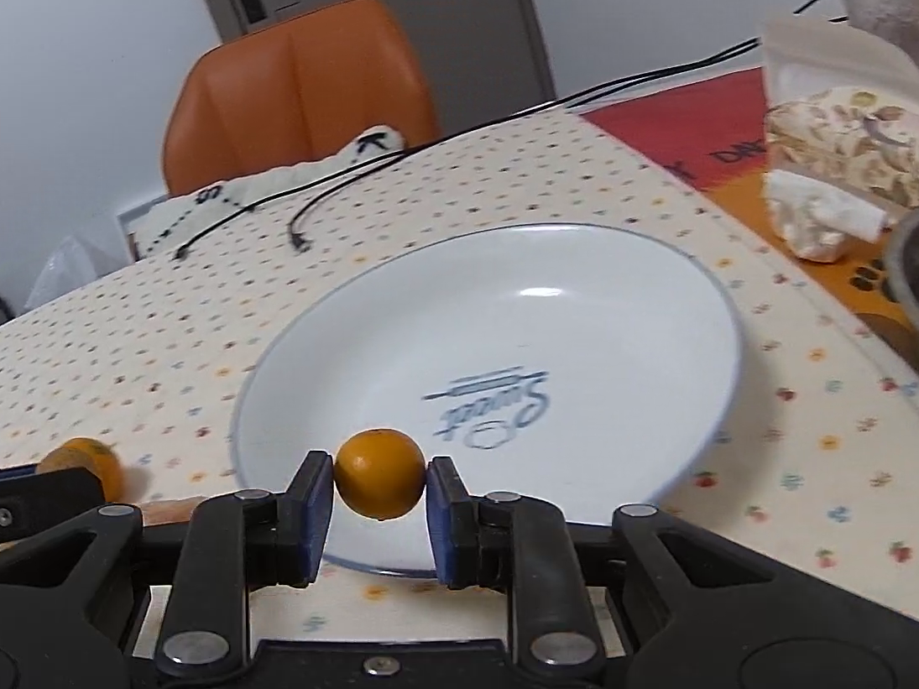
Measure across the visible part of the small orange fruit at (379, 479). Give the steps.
True span ≈ 2.0 cm
Endpoints: (379, 429), (379, 519)
Span in pixels = 519 - 429 = 90 px
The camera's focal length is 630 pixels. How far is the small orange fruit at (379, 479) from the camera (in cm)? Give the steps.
Depth = focal length * true span / span in pixels = 630 * 2.0 / 90 = 14.0 cm
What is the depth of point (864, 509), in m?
0.158
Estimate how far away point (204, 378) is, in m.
0.369
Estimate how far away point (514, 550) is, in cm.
8.1
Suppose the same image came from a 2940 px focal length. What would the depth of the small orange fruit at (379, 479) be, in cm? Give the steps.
Depth = focal length * true span / span in pixels = 2940 * 2.0 / 90 = 65.3 cm
